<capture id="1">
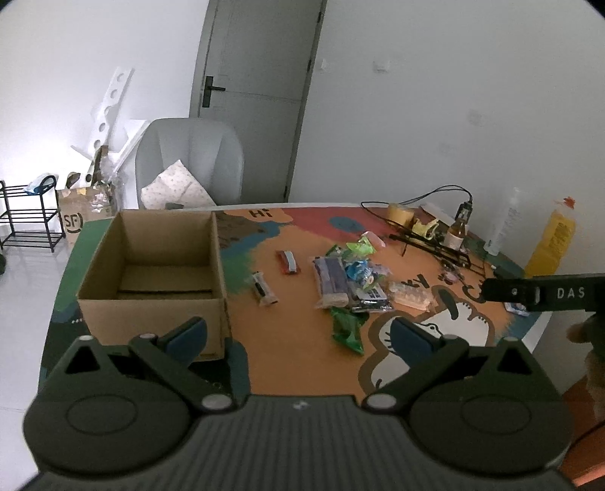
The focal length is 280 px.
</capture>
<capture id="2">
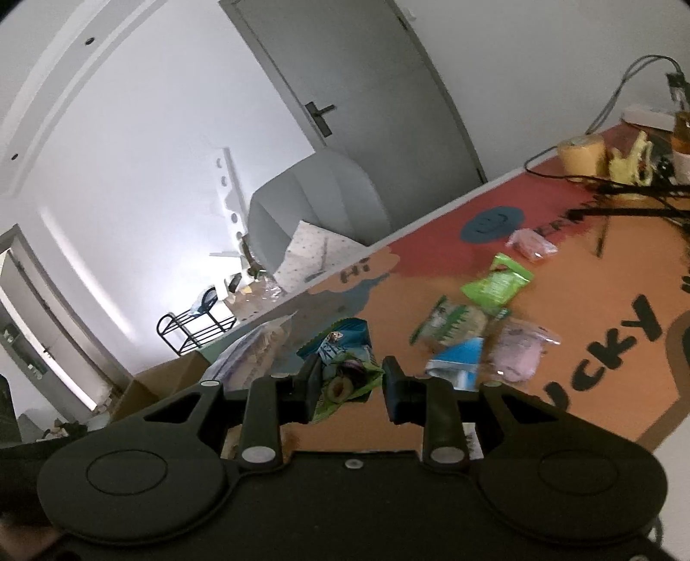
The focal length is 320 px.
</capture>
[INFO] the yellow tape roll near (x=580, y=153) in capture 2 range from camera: 337 millimeters.
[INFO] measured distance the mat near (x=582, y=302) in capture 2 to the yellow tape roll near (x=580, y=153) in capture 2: 251 millimeters.
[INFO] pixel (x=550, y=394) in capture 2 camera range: 189 millimeters.
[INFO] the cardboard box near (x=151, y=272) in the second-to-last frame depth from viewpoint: 403 millimeters.
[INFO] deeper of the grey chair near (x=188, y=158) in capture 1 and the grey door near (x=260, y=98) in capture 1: The grey door.
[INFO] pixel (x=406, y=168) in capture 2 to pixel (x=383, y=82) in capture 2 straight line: 554 millimeters.
